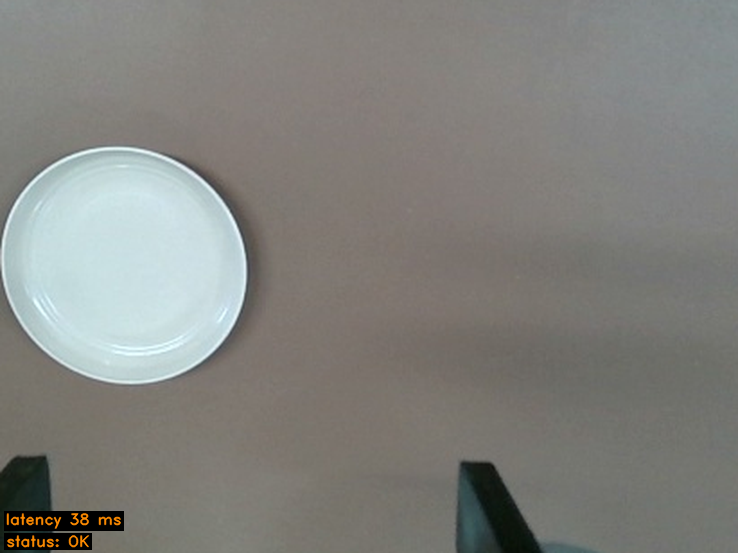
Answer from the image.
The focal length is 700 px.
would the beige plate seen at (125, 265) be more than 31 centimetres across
no
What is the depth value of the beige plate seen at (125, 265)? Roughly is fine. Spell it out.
fifty-eight centimetres
